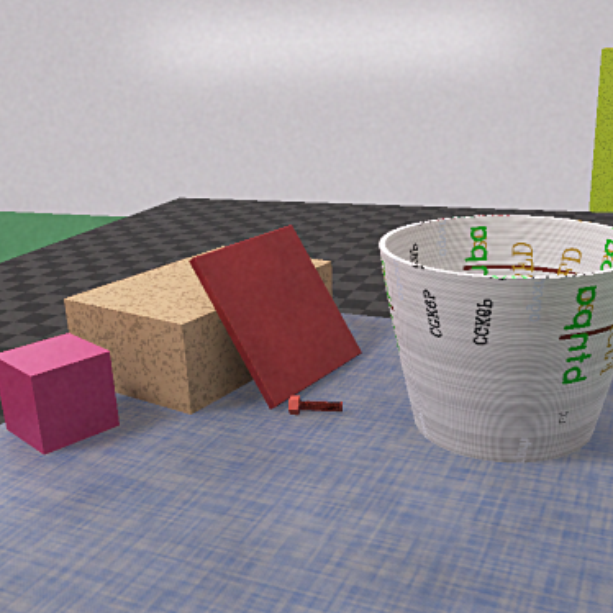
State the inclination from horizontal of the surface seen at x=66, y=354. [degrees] 1°
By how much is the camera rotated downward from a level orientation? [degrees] 18°
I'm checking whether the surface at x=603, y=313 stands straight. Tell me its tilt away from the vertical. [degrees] 9°
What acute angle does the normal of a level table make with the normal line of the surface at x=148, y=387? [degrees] 90°
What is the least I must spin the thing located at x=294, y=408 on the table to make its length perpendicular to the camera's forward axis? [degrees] 9°
